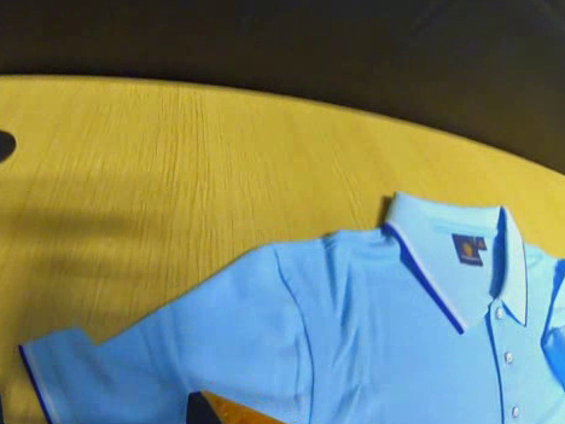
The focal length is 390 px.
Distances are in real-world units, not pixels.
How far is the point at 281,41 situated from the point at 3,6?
0.757 ft

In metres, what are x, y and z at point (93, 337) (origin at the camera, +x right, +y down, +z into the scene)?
(-0.083, 0.067, 0.156)

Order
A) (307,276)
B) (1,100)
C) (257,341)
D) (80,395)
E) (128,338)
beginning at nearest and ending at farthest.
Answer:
(80,395), (128,338), (257,341), (307,276), (1,100)

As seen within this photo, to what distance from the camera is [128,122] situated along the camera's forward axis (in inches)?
11.22

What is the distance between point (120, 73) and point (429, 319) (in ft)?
1.118

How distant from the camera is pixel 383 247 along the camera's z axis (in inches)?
10.26

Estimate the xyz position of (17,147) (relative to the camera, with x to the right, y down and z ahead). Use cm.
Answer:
(-18.5, -5.6, 22.9)

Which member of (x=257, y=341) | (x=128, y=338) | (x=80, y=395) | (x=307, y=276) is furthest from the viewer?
(x=307, y=276)

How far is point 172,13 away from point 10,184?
0.194 metres

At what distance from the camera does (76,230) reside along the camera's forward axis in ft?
0.644

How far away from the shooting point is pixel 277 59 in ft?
1.085

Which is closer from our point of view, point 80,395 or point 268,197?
point 80,395

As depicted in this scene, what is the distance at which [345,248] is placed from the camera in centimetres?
24.6

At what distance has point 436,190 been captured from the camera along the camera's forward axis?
35.6cm

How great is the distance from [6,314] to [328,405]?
170 millimetres

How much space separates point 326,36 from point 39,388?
13.54 inches

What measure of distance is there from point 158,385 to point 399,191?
24.5 cm

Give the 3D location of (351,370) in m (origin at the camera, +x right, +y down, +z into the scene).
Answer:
(0.045, 0.091, 0.193)

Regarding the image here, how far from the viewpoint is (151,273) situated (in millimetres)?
192

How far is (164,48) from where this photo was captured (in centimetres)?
30.0

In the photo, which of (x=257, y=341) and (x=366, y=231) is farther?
(x=366, y=231)

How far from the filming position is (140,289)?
183 millimetres

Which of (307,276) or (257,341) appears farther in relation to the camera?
(307,276)
